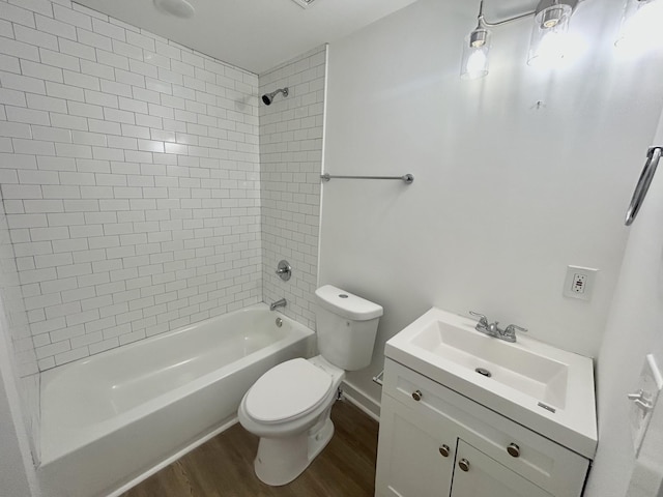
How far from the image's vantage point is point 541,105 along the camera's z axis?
1.03 m

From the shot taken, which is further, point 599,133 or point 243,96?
point 243,96

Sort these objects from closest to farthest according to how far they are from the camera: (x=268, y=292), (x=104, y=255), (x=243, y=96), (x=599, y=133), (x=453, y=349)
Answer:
(x=599, y=133)
(x=453, y=349)
(x=104, y=255)
(x=243, y=96)
(x=268, y=292)

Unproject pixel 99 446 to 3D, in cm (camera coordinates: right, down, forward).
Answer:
(-102, 87, 120)

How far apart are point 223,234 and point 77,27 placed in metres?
1.37

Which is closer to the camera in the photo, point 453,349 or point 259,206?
point 453,349

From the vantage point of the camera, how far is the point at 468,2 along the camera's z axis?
3.82 ft

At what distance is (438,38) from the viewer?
4.15 feet

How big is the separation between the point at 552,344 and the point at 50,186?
2525 mm

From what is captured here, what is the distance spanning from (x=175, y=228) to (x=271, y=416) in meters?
1.42

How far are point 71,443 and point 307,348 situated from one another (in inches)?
50.4

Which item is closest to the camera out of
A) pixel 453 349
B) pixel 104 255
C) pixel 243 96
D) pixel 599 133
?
pixel 599 133

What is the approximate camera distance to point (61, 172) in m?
1.47

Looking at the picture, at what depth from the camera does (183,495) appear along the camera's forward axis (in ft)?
4.32

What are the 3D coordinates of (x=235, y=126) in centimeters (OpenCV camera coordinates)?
(-74, -94, 210)

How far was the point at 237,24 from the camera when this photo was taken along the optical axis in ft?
4.97

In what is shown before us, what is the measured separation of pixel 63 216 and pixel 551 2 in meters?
2.37

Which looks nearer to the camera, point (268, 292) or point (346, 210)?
point (346, 210)

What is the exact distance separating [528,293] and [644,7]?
95 centimetres

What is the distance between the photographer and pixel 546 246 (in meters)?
1.07

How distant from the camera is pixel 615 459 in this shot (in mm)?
524

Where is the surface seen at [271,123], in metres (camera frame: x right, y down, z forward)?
(-0.46, -0.97, 2.12)

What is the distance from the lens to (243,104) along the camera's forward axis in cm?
212
